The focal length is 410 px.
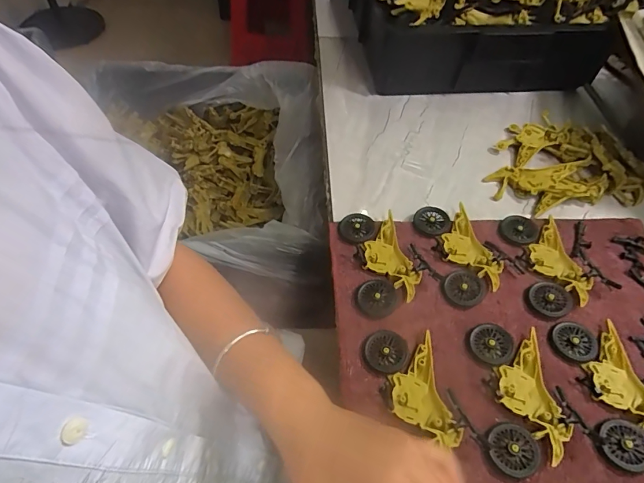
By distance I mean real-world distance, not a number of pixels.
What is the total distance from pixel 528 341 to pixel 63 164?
37.0cm

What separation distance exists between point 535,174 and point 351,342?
29.9cm

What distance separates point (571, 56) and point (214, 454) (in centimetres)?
58.4

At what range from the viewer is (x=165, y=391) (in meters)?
0.244

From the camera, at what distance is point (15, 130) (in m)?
0.203

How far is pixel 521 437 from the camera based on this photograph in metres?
0.310

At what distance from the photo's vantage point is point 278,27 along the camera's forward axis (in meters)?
1.743

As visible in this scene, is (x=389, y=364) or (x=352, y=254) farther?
(x=352, y=254)

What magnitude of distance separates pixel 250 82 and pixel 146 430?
0.664 meters

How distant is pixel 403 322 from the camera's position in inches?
14.61

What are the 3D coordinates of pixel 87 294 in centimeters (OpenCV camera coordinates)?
(-11.8, 2.7, 20.6)

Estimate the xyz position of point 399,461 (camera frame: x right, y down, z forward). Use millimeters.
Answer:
(43, 122, 227)

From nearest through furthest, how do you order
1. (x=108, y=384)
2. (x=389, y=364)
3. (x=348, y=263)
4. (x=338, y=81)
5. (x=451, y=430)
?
(x=108, y=384) < (x=451, y=430) < (x=389, y=364) < (x=348, y=263) < (x=338, y=81)

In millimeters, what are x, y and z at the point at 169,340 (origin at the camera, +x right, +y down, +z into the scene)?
(-92, 59, 247)

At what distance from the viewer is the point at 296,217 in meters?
0.599

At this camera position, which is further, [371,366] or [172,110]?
[172,110]

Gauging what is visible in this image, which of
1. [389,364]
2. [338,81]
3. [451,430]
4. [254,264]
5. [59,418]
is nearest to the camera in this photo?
[59,418]

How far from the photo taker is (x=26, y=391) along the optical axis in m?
0.174

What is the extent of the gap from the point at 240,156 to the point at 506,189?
493 mm

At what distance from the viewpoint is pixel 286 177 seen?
2.056ft

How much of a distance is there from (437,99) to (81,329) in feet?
1.761

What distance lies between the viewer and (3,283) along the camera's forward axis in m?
0.175

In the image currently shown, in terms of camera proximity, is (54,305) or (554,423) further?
(554,423)
